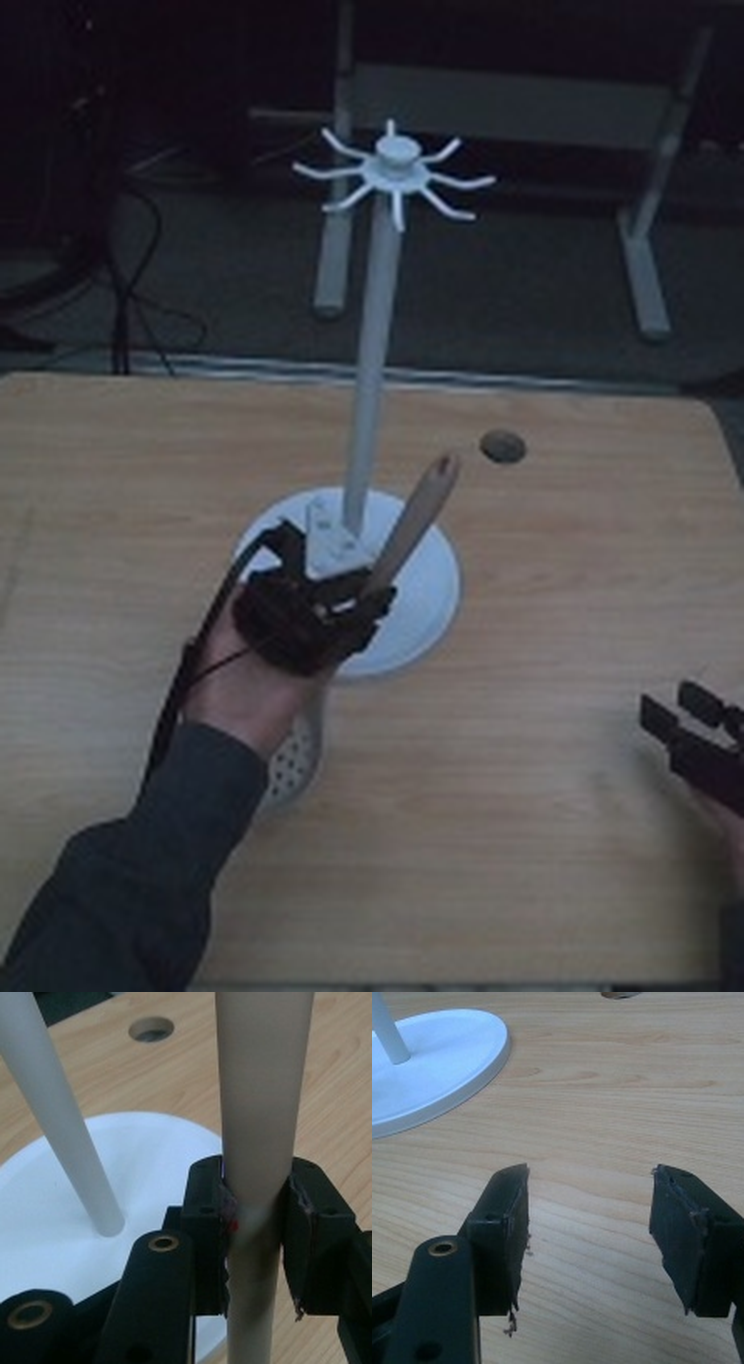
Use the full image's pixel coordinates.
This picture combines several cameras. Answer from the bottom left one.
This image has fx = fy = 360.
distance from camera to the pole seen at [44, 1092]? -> 15.6 cm.
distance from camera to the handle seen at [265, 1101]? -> 7.3 cm.
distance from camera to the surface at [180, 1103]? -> 32.7 cm.
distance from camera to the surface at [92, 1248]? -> 24.3 cm.
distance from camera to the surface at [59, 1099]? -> 16.0 cm.
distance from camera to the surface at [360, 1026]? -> 37.2 cm.
